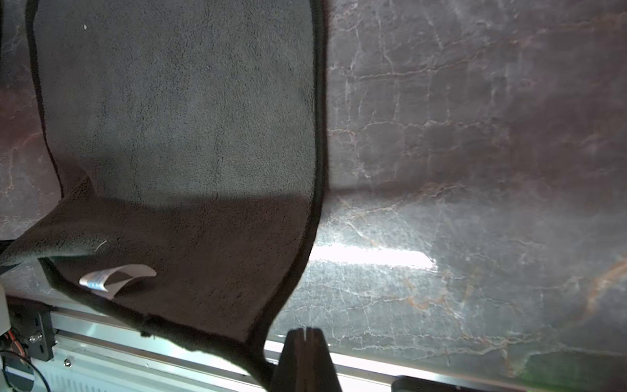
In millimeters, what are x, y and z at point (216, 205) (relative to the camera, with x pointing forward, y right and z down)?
(225, -85, 8)

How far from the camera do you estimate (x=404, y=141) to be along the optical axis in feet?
0.603

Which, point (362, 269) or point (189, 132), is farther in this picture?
point (189, 132)

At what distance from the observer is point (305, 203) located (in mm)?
206

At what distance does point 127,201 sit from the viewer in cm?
25.1

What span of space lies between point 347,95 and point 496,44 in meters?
0.091

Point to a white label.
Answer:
(116, 278)

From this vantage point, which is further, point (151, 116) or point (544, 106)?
point (151, 116)

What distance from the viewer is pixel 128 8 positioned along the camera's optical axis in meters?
0.223

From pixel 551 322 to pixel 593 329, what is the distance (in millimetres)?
21

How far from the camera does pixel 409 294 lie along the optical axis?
0.198 metres

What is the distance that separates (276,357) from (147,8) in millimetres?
303

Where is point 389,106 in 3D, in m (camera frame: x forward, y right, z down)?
(0.183, 0.051, -0.056)

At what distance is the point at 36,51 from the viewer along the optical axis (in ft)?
0.849

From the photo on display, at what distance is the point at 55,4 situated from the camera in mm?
243

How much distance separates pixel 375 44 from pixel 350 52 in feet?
0.056

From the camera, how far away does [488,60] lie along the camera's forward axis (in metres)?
0.165

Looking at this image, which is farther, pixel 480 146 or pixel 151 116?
pixel 151 116
